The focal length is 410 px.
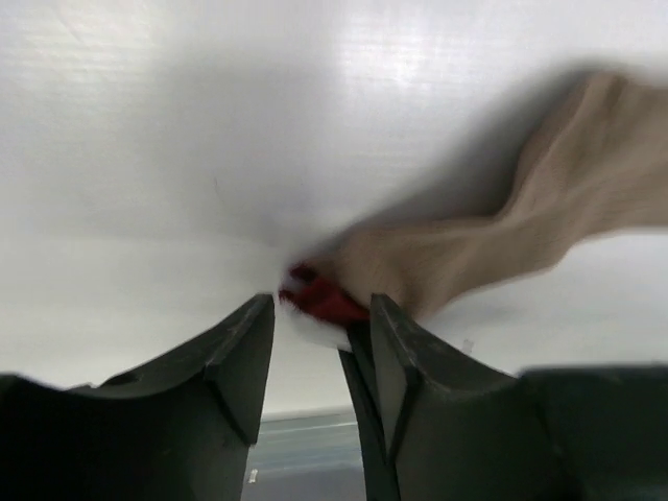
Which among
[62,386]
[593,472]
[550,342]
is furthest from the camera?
[550,342]

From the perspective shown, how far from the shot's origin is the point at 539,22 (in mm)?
124

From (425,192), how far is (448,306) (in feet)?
0.263

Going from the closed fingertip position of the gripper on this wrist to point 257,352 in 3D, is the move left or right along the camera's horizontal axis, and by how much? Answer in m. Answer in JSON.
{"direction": "left", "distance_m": 0.020}

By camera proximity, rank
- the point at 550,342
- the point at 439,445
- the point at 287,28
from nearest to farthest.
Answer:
the point at 439,445, the point at 287,28, the point at 550,342

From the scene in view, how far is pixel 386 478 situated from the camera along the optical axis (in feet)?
0.502

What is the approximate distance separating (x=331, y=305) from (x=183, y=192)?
80 mm

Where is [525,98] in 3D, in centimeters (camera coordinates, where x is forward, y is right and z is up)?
(14.2, 6.6, 5.5)

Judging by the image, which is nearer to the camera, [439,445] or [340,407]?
[439,445]

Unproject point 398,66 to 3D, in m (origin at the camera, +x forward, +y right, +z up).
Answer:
(0.126, 0.019, 0.059)

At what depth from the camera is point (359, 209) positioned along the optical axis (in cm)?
16.3

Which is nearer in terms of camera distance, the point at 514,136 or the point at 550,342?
the point at 514,136

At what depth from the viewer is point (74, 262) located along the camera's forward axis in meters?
0.158

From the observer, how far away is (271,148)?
0.139 meters

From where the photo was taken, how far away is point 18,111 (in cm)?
11.7

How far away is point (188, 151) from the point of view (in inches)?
5.29

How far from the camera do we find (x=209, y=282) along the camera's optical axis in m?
0.177

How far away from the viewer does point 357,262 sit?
6.95 inches

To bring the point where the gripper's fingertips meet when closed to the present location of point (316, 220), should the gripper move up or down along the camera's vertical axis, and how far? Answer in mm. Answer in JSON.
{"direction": "up", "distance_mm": 30}

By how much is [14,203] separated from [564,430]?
0.547ft

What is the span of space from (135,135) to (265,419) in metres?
0.208

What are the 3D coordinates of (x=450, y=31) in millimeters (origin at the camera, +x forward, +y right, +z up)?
(122, 34, 68)

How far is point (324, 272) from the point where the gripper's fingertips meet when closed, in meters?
0.033

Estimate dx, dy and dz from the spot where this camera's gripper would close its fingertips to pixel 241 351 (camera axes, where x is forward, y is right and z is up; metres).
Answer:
(-0.040, -0.020, -0.009)

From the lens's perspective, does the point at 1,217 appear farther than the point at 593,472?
Yes

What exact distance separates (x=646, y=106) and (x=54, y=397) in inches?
6.96

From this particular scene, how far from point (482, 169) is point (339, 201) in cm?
5.8
